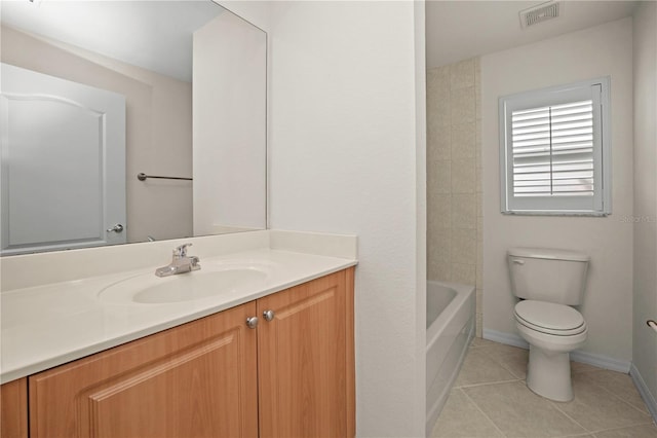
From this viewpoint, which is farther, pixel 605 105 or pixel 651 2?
pixel 605 105

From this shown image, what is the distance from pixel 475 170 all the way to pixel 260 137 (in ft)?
5.67

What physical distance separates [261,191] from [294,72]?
61cm

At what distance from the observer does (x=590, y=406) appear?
5.26 ft

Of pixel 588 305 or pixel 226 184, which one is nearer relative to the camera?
pixel 226 184

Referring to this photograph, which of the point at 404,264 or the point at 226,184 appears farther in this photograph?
the point at 226,184

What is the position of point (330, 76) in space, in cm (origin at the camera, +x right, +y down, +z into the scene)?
(1, -64, 135)

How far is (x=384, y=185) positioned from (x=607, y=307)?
191 cm

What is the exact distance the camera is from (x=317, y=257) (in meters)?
1.34

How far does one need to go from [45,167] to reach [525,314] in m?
2.34

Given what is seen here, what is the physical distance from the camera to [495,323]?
7.73 feet

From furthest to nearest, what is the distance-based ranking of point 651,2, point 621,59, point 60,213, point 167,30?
point 621,59, point 651,2, point 167,30, point 60,213

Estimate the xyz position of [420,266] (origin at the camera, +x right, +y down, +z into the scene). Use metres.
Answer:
(0.37, 0.19, 1.20)

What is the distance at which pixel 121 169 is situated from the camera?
3.65ft

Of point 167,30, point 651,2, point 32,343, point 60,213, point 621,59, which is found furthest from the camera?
point 621,59

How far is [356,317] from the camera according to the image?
131 cm

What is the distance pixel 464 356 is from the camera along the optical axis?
2135mm

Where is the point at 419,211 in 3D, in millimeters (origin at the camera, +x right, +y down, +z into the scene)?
(358, -30, 1184)

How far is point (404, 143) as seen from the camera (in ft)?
3.82

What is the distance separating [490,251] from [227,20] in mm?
2315

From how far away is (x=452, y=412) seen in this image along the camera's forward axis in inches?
62.1

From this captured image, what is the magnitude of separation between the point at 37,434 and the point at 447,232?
2517 millimetres

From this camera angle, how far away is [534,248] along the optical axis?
7.08 feet
